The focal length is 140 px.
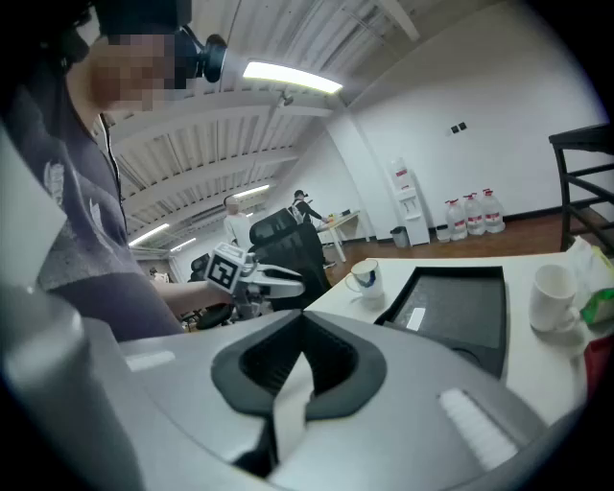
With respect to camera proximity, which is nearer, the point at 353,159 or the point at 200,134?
the point at 200,134

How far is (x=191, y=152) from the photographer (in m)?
2.043

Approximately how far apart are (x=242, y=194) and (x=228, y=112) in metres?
2.699

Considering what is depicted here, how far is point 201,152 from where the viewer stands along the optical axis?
220.2cm

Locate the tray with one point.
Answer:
[461,308]

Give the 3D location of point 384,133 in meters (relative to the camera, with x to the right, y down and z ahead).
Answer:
(1.390, -1.830, 1.977)

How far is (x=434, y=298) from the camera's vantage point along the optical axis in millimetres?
258

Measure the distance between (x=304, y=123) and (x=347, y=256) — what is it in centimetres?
324.7

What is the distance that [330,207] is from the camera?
3.849 m

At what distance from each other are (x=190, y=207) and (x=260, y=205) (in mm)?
2475

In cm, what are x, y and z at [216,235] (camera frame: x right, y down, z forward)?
(-330.3, -17.3, 503.3)

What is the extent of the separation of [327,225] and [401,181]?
1.577 m

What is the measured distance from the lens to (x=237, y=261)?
0.782 feet

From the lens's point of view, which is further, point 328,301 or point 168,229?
point 168,229

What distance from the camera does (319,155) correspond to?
10.722 ft

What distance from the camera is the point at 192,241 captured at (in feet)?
15.194

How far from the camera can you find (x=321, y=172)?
349.0cm

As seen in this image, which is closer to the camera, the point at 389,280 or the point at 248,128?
the point at 389,280
